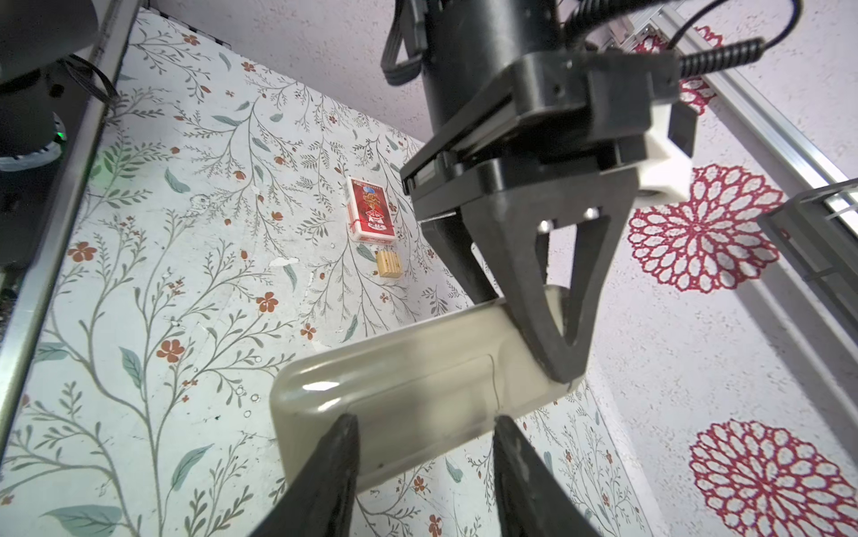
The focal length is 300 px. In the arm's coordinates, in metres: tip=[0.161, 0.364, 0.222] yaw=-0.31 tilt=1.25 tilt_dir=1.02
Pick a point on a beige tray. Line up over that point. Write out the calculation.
Beige tray: pixel (408, 381)
Spot straight below the gripper: (403, 439)
Offset right in the picture ~ -0.005 m
Offset up in the picture ~ 0.014 m
Picture right, in the arm's axes = (cos(yaw), sin(yaw)) = (cos(-0.31), sin(-0.31)) = (0.952, -0.305)
Picture up, in the arm's axes = (-sin(yaw), cos(yaw)) = (0.305, 0.952)
Move = offset right * picture right + offset up * picture up = -0.005 * (0.952, -0.305) + 0.014 * (0.305, 0.952) = (0.000, 0.015) m
Target = tip + move = (0.161, 0.364) + (0.000, 0.015) = (0.161, 0.379) m
Length of the move = sqrt(0.000**2 + 0.015**2) = 0.015 m
Lined up before the move (within 0.02 m)? 0.015 < 0.02, so yes
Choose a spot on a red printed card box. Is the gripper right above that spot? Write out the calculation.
Red printed card box: pixel (370, 211)
Spot straight below the gripper: (403, 439)
Offset right in the picture ~ 0.040 m, after correcting for the viewing angle (in raw pixels, the point is left of the landing spot)
Offset up in the picture ~ 0.286 m
Picture right, in the arm's axes = (cos(yaw), sin(yaw)) = (cos(-0.31), sin(-0.31)) = (0.952, -0.305)
Picture up, in the arm's axes = (-sin(yaw), cos(yaw)) = (0.305, 0.952)
Move = offset right * picture right + offset up * picture up = 0.040 * (0.952, -0.305) + 0.286 * (0.305, 0.952) = (0.125, 0.260) m
Target = tip + move = (0.161, 0.364) + (0.125, 0.260) = (0.286, 0.624) m
Length of the move = sqrt(0.125**2 + 0.260**2) = 0.288 m
Lined up (within 0.02 m)? 0.288 >= 0.02, so no
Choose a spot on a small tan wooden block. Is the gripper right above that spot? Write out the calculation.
Small tan wooden block: pixel (388, 265)
Spot straight below the gripper: (403, 439)
Offset right in the picture ~ 0.080 m, after correcting for the viewing angle (in raw pixels, the point is left of the landing spot)
Offset up in the picture ~ 0.226 m
Picture right, in the arm's axes = (cos(yaw), sin(yaw)) = (cos(-0.31), sin(-0.31)) = (0.952, -0.305)
Picture up, in the arm's axes = (-sin(yaw), cos(yaw)) = (0.305, 0.952)
Move = offset right * picture right + offset up * picture up = 0.080 * (0.952, -0.305) + 0.226 * (0.305, 0.952) = (0.145, 0.191) m
Target = tip + move = (0.161, 0.364) + (0.145, 0.191) = (0.306, 0.555) m
Length of the move = sqrt(0.145**2 + 0.191**2) = 0.240 m
Lined up (within 0.02 m)? 0.240 >= 0.02, so no
